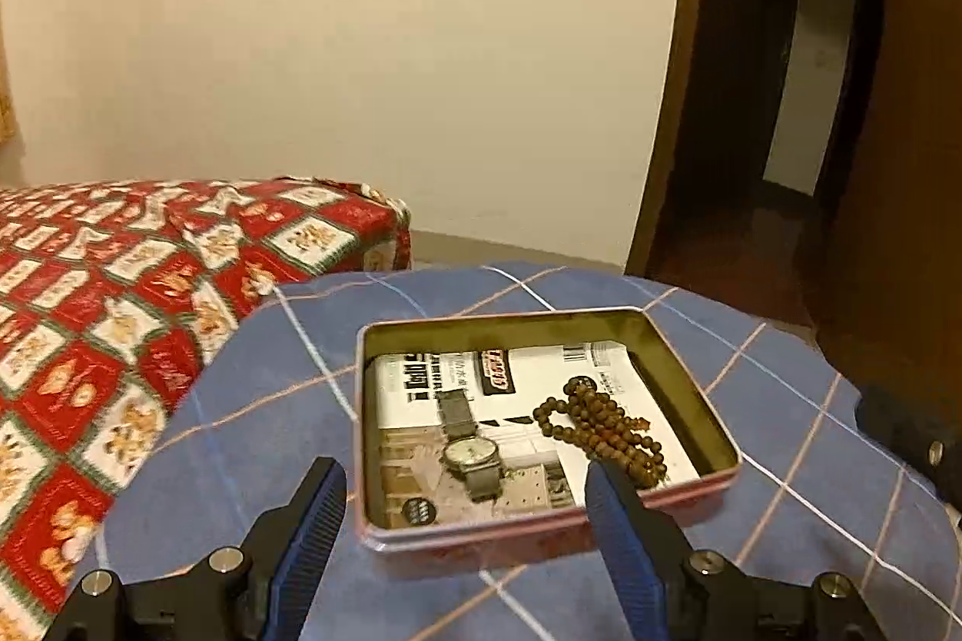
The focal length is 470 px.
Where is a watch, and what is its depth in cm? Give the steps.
Location: (473, 457)
Edge pixels: (442, 460), (482, 436)
Size in pixels = √((482 - 442)² + (460 - 436)²) = 47 px
Actual size ≈ 2.7 cm
Depth = focal length · actual size / size in pixels = 470 · 2.7 / 47 = 27.0 cm
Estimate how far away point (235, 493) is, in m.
0.24
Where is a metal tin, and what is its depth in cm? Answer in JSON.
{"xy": [430, 551], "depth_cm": 19.7}
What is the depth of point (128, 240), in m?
0.47
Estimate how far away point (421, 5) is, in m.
1.10
